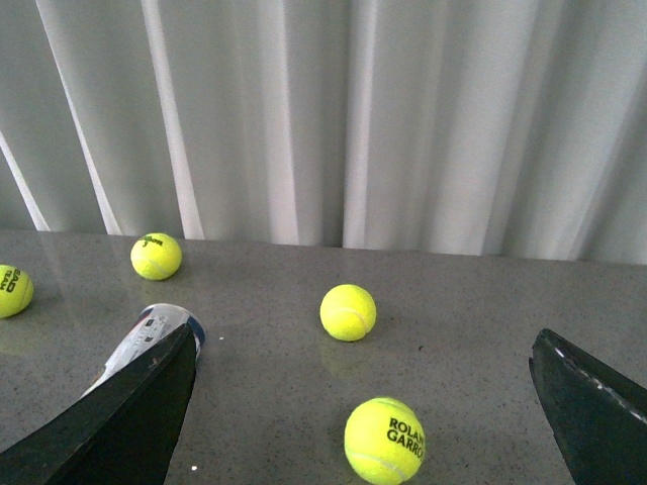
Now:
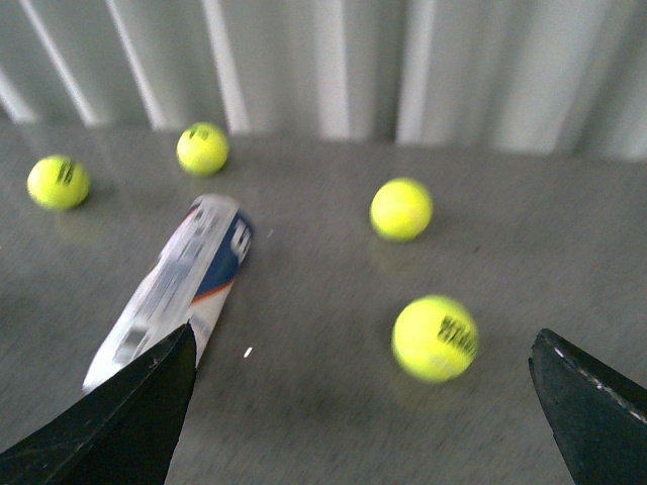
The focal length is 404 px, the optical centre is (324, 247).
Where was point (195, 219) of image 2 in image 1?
[144, 328]
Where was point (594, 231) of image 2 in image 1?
[524, 326]
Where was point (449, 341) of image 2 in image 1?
[398, 443]
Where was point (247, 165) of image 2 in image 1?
[199, 270]
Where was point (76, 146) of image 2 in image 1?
[22, 252]
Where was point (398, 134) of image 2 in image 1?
[344, 239]
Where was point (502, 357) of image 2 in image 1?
[452, 456]
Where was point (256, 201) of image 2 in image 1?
[207, 306]
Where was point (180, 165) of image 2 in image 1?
[132, 271]
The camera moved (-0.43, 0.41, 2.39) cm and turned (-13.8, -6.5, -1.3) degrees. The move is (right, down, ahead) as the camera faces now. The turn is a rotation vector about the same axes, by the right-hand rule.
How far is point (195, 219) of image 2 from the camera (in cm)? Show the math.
Match in image 1: (144, 328)
Lens distortion: small
Corrected for the turn = (144, 328) rotated by (13.8, 6.5, 1.3) degrees = (199, 225)
Parallax in y = 225 − 219 = 6 px, too small to triangulate
Depth by eye ≈ 40.2 cm
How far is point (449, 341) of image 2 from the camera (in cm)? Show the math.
Match in image 1: (398, 443)
Lens distortion: small
Corrected for the turn = (398, 443) rotated by (13.8, 6.5, 1.3) degrees = (435, 339)
Parallax in x = 435 − 449 = -14 px
Pixels from centre = 435 − 324 = 111 px
Depth = (focal length × move right − pixels from centre × move ahead) / parallax = (404 × (-0.43) − 111 × 2.39) / (-14) = (-173.72 − 265.29) / (-14) = -439.01 / (-14) = 31.4 cm
